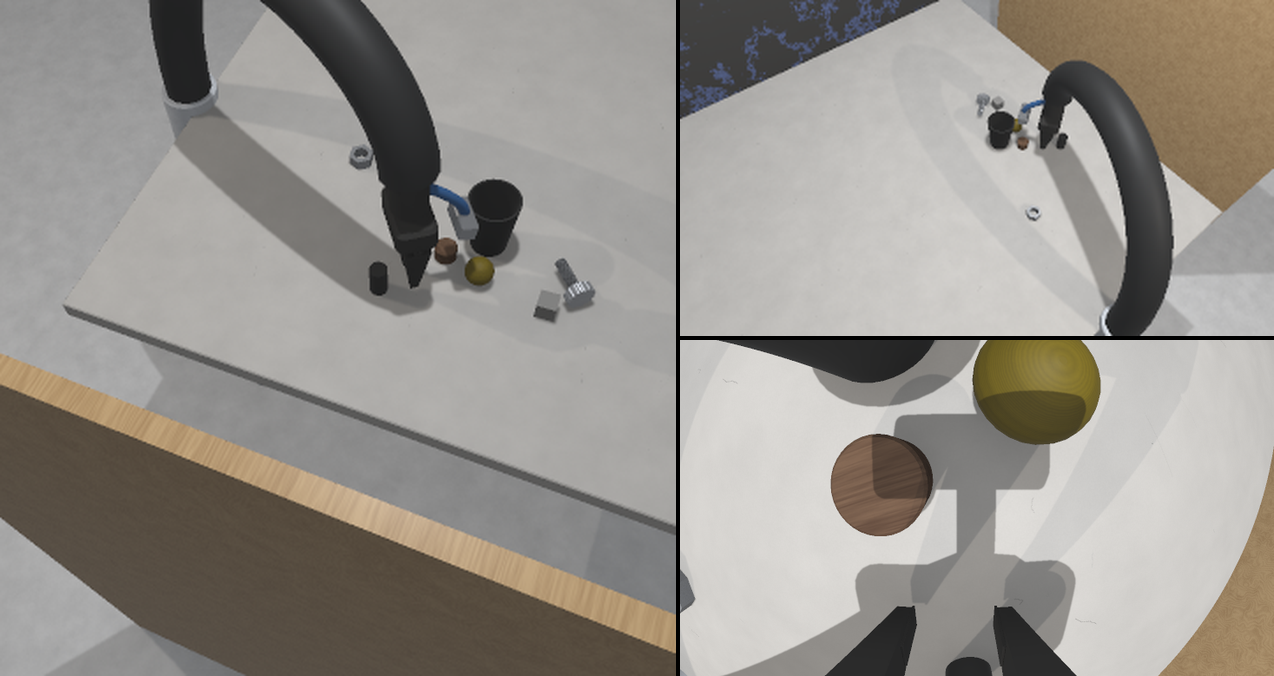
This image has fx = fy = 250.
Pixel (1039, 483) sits 3.8 inches from the camera.
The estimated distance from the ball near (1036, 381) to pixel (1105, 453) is 2.4 inches.
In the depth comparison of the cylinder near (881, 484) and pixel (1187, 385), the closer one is the cylinder near (881, 484).
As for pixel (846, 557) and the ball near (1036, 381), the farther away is pixel (846, 557).
